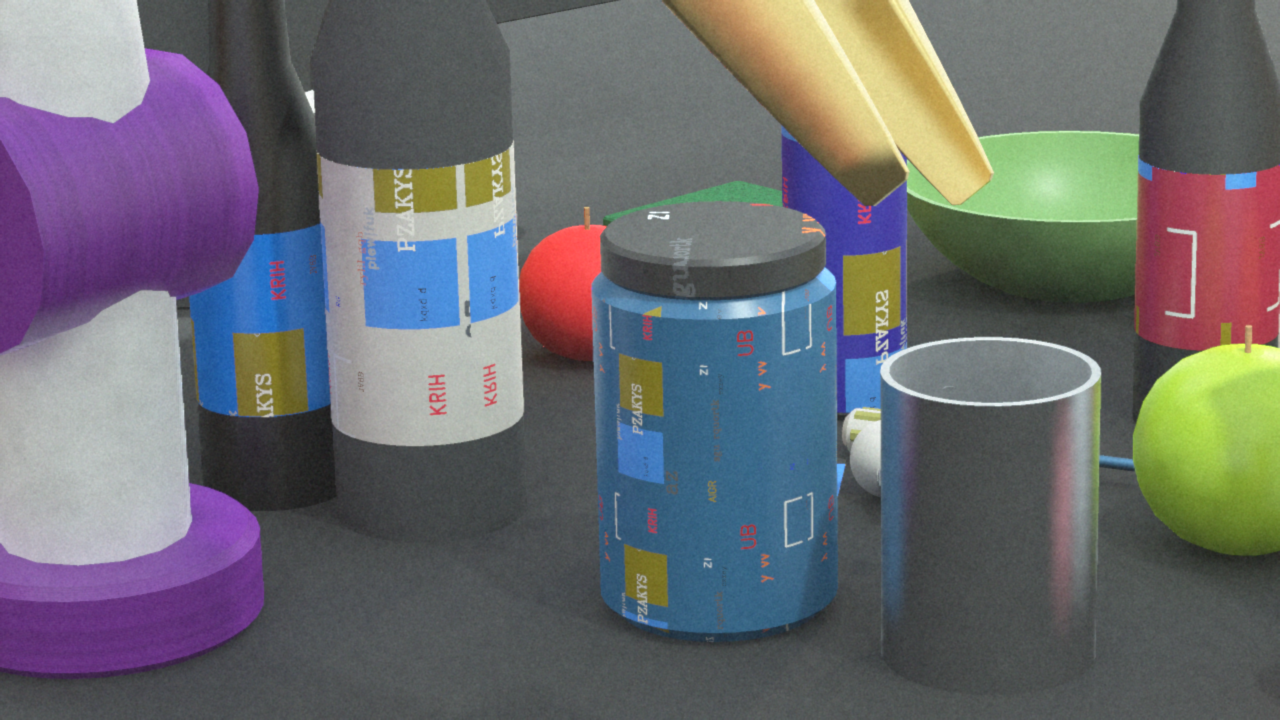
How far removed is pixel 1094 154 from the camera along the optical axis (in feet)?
5.422

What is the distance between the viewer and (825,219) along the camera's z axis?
54.02 inches

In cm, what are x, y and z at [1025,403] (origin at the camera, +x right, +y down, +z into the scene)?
(12.9, 1.5, 109.3)

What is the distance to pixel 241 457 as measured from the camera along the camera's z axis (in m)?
1.309

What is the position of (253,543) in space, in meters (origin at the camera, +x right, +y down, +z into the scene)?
(-0.141, 0.067, 1.193)

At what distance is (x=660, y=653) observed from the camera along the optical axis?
116.6cm

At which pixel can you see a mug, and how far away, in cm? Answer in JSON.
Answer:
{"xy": [989, 514], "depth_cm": 110.4}

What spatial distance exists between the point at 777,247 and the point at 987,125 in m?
0.771

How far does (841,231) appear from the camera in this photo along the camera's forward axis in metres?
1.372

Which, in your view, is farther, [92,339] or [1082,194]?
[1082,194]

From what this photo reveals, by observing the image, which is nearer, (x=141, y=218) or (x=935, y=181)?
(x=935, y=181)

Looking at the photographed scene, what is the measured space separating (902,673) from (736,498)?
0.084m

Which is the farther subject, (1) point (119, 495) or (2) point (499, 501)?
(2) point (499, 501)

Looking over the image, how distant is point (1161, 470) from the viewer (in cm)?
121.9

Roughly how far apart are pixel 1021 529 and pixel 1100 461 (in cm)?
21.5

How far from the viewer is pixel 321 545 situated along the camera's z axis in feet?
4.187

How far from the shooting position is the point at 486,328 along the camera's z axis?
1.260 meters

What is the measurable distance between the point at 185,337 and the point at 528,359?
0.169 m
